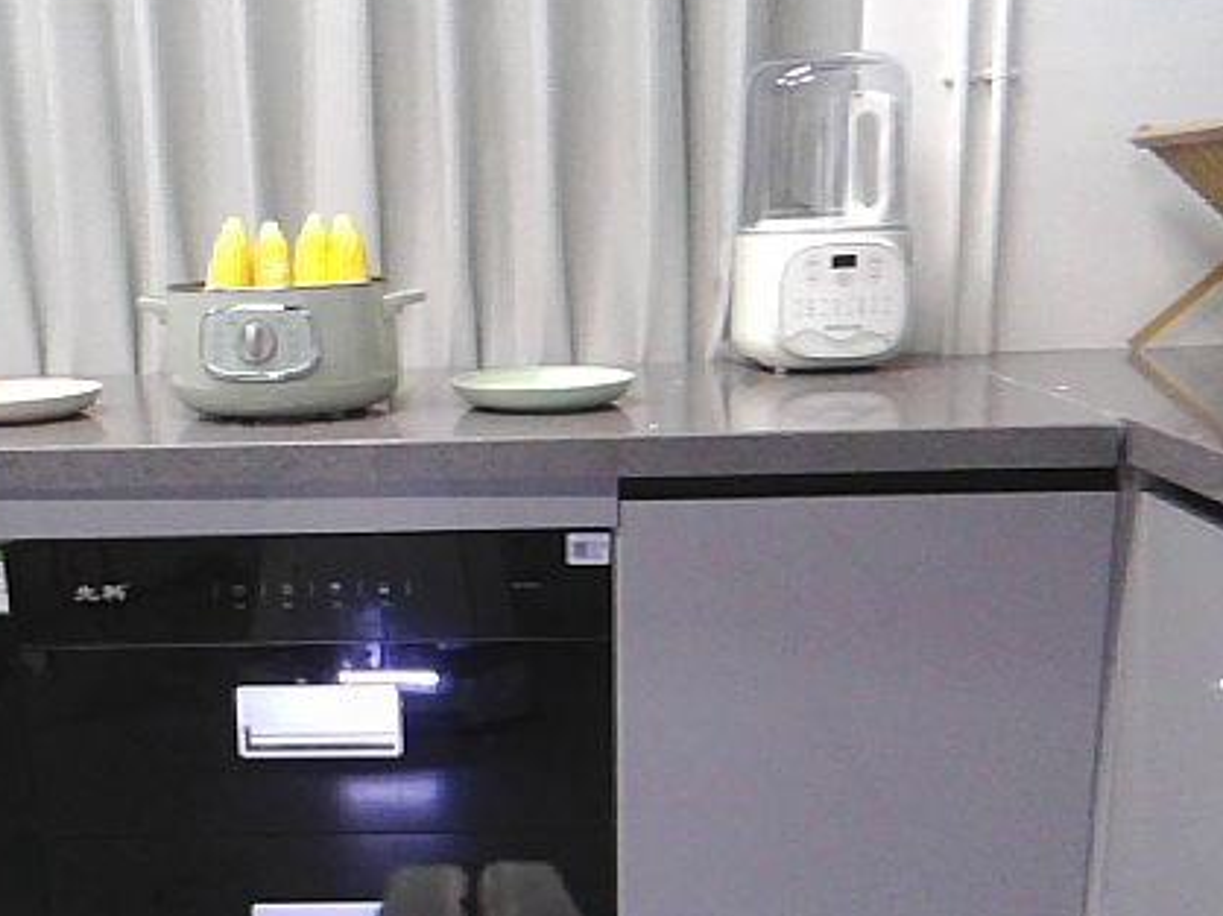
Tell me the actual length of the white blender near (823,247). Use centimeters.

35.6 cm

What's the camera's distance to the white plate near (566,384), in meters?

1.562 m

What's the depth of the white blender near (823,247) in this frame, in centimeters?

167.9 cm

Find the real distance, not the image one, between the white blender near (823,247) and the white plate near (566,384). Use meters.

0.369 m

